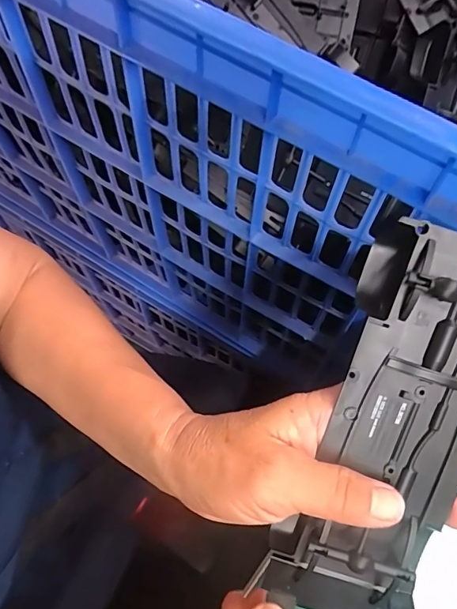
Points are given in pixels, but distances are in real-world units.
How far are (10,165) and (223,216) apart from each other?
38.4 cm

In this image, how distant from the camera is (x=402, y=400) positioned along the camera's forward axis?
0.192 m

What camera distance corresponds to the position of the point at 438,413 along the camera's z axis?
19.0 cm

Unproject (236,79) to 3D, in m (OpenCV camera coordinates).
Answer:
(0.006, -0.147, 0.317)

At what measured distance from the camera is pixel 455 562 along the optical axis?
9.91 inches

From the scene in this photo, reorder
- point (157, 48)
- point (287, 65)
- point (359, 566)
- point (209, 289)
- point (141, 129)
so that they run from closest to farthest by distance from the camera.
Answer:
1. point (359, 566)
2. point (287, 65)
3. point (157, 48)
4. point (141, 129)
5. point (209, 289)

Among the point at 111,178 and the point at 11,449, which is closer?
the point at 11,449

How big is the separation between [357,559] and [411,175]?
8.98 inches

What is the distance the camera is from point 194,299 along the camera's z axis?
66.9cm

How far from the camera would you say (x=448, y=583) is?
0.820ft

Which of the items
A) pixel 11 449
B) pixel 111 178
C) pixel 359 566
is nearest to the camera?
pixel 359 566

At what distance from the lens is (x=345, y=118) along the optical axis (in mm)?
288

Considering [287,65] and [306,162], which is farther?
[306,162]

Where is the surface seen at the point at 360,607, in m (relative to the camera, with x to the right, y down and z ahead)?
(0.067, 0.154, 0.206)

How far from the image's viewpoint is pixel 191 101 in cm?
35.7

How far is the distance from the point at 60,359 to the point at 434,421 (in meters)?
0.214

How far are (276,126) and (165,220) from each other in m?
0.223

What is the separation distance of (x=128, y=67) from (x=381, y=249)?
25.3 cm

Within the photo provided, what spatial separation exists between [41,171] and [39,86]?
16.7 cm

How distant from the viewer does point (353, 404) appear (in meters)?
0.195

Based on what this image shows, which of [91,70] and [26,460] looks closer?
[26,460]

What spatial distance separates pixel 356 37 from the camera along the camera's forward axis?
17.26 inches

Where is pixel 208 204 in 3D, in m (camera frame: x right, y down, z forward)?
(-0.017, -0.090, 0.433)
